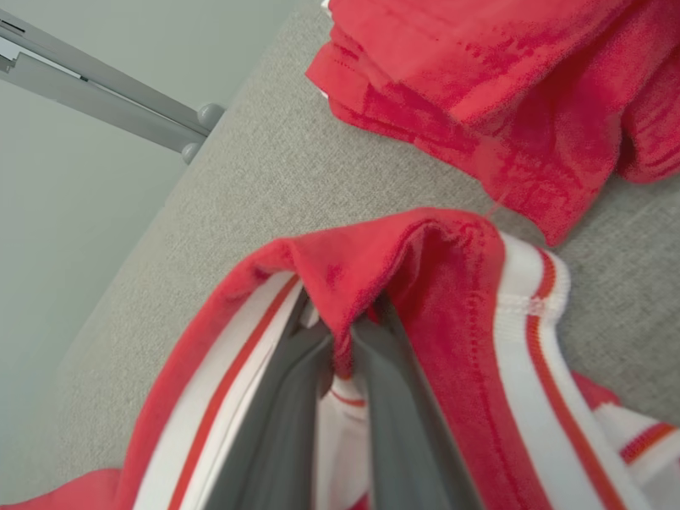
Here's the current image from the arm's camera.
For the point at (291, 129) and the point at (594, 353), which is farther from the camera? -> point at (291, 129)
What's the camera depth reading for the point at (293, 420) (metres)? Just the number. -> 0.065
Please compute the straight-line distance between the point at (594, 353) and the point at (317, 61). Report lengths in metres. Just the number. -> 0.145
